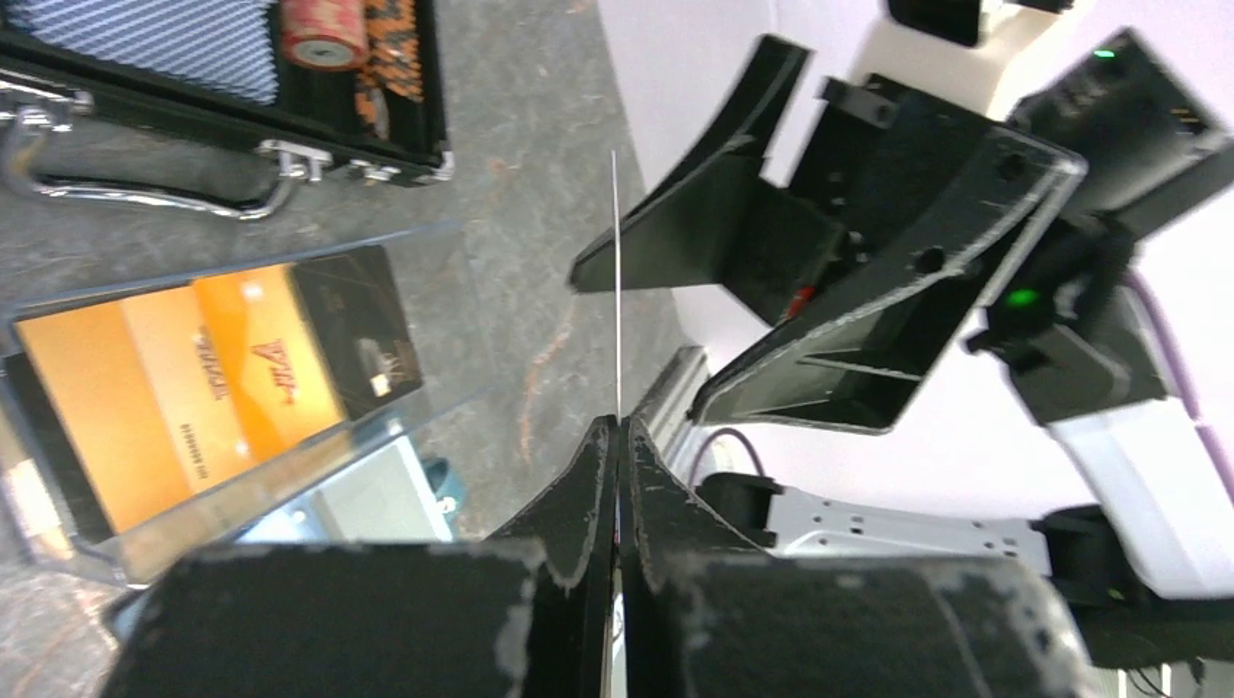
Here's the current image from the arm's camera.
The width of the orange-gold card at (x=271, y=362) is 4.5 centimetres.
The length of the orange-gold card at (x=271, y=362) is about 8.6 centimetres.
